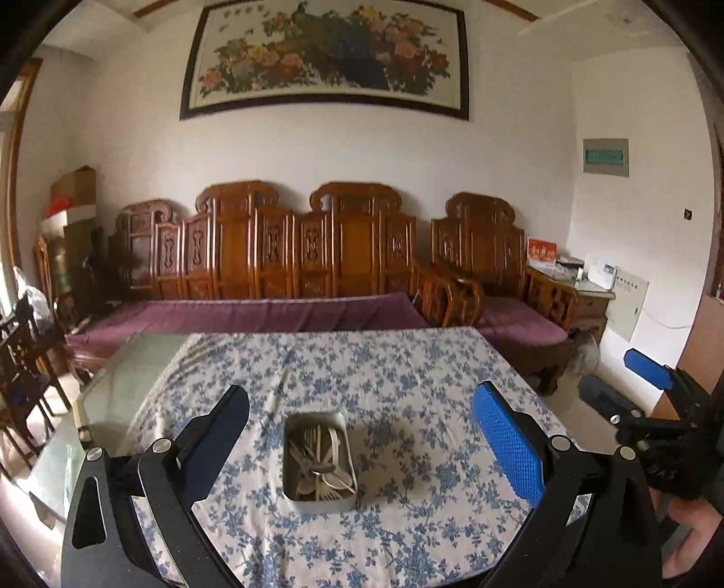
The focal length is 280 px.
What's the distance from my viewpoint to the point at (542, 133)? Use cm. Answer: 141.8
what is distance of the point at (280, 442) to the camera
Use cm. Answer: 51.4
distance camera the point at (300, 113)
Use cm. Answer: 128.8
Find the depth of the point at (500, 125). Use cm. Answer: 139.5
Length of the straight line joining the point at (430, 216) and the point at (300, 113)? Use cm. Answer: 100.0
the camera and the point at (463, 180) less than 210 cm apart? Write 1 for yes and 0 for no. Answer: 1
